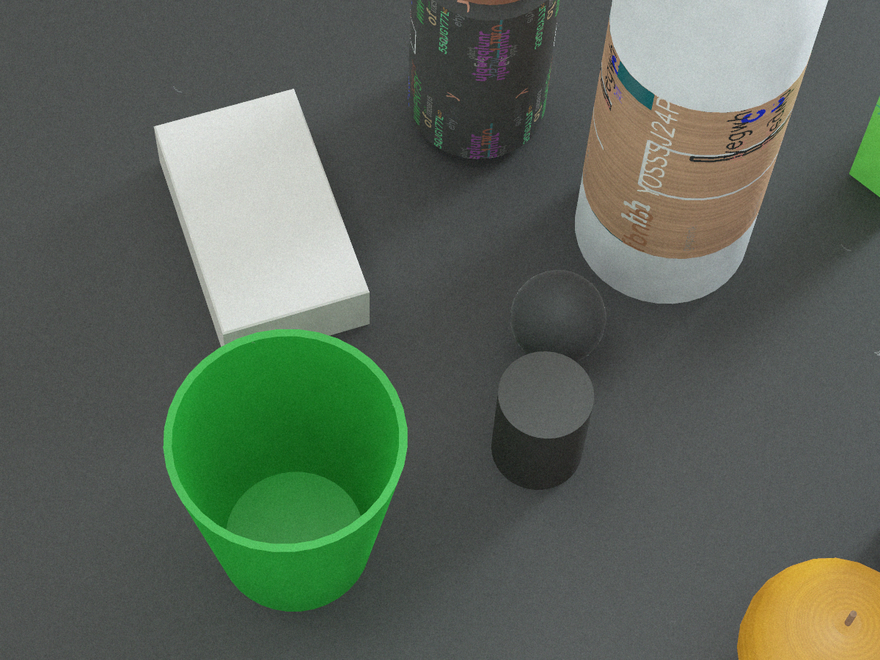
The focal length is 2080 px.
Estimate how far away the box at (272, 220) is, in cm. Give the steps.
Real span ≈ 6.5 cm
Edges: (188, 249), (335, 200)
Apparent span = √((335 - 188)² + (249 - 200)²) = 155 px
Depth = focal length × real span / apparent span = 2080 × 6.5 / 155 = 87.2 cm
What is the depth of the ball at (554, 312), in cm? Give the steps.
Real span ≈ 3.9 cm
Edges: (512, 306), (606, 321)
Apparent span = √((606 - 512)² + (321 - 306)²) = 95 px
Depth = focal length × real span / apparent span = 2080 × 3.9 / 95 = 85.4 cm
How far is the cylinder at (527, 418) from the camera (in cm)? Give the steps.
Real span ≈ 3.7 cm
Edges: (495, 414), (587, 426)
Apparent span = √((587 - 495)² + (426 - 414)²) = 93 px
Depth = focal length × real span / apparent span = 2080 × 3.7 / 93 = 82.8 cm
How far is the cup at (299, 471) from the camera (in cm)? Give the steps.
Real span ≈ 8.7 cm
Edges: (166, 420), (388, 506)
Apparent span = √((388 - 166)² + (506 - 420)²) = 238 px
Depth = focal length × real span / apparent span = 2080 × 8.7 / 238 = 76.0 cm
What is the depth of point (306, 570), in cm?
75.8
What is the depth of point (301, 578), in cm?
76.7
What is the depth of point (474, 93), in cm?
86.7
